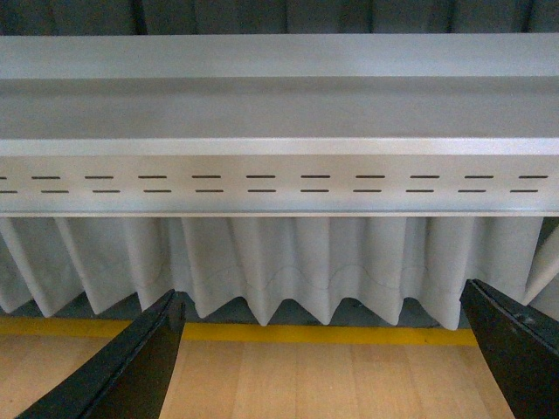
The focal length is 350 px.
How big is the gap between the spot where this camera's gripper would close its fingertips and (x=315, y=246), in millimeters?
618

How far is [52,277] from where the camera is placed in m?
0.797

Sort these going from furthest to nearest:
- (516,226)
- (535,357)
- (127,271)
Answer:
(127,271), (516,226), (535,357)

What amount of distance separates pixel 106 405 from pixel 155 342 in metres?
0.018

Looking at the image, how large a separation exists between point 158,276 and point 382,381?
523 millimetres

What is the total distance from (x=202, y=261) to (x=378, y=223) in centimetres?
37.7

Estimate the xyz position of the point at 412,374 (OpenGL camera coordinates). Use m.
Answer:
(0.272, -0.331, -0.708)

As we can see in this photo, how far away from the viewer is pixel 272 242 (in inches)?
28.68

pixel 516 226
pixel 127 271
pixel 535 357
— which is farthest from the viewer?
pixel 127 271

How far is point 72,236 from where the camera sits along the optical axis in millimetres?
747

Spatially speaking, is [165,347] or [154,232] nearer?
[165,347]

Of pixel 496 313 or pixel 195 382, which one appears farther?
pixel 195 382

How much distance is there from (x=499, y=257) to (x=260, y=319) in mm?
501

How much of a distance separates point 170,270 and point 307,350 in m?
0.357

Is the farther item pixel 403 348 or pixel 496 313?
pixel 403 348

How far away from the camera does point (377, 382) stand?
698 millimetres

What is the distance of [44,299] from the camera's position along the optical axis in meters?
0.748

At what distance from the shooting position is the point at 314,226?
695mm

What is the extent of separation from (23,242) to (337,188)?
0.670 metres

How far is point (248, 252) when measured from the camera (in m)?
0.717

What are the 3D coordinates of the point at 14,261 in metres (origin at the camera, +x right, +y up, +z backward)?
(-0.635, -0.114, -0.824)

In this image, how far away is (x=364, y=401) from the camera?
66.9cm

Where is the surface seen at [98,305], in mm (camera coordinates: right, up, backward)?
(-393, -198, -748)

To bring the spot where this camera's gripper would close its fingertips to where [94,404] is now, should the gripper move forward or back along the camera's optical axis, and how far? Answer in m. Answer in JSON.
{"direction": "back", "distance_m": 0.038}

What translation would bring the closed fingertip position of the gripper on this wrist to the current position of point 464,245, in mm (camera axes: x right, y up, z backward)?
(351, -40, -573)

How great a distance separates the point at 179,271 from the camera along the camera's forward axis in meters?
0.801

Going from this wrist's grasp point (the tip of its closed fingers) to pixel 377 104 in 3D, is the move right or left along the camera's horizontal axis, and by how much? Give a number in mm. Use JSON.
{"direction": "right", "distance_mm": 129}
